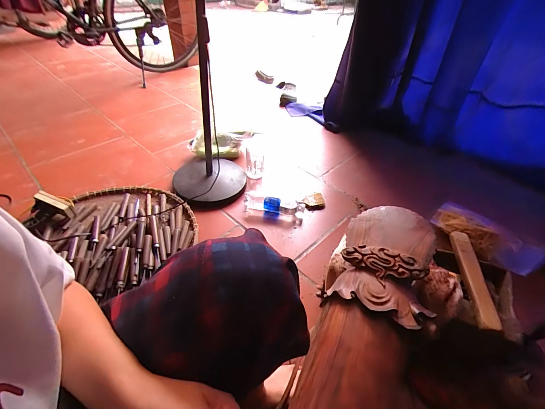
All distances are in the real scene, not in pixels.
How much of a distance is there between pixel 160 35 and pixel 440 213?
2049 millimetres

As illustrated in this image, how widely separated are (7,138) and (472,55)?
2.169 m

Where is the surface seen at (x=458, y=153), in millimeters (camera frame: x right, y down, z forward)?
(1079, -298, 1638)

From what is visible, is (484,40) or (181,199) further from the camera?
(484,40)

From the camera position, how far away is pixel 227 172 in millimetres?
1091

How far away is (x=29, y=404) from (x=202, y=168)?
936mm

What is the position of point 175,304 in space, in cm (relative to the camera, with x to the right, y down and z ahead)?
(-9.0, 9.2, 26.0)

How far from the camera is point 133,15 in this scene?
6.178ft

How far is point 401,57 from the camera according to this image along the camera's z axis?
1466mm

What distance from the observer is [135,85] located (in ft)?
6.031

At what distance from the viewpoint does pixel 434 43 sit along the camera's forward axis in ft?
4.425

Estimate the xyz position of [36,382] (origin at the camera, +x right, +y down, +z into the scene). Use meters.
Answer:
(-0.189, 0.142, 0.225)

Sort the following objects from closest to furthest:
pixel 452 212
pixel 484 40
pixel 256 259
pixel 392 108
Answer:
pixel 256 259, pixel 452 212, pixel 484 40, pixel 392 108

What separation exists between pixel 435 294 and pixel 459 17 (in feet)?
4.187

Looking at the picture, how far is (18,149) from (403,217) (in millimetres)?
1585

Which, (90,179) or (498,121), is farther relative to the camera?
(498,121)

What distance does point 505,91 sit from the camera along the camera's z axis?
131.5 centimetres

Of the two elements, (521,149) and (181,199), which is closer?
(181,199)

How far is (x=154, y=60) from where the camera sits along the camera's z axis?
6.911ft

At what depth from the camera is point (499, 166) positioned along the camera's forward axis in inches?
60.79

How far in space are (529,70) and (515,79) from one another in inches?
2.00

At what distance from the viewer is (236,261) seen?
26.2 cm

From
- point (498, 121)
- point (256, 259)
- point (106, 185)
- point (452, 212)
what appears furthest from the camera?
point (498, 121)
